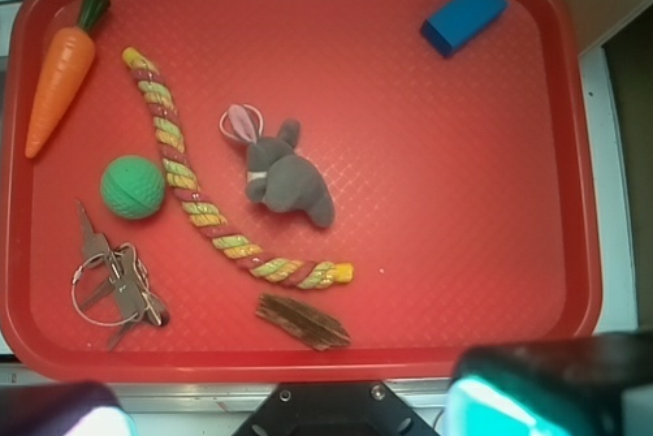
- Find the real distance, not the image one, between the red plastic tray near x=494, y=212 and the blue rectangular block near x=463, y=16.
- 0.146 m
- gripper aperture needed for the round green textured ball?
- 0.039 m
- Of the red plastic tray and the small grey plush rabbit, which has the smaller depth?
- the small grey plush rabbit
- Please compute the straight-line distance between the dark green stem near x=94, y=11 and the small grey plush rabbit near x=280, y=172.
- 0.188 m
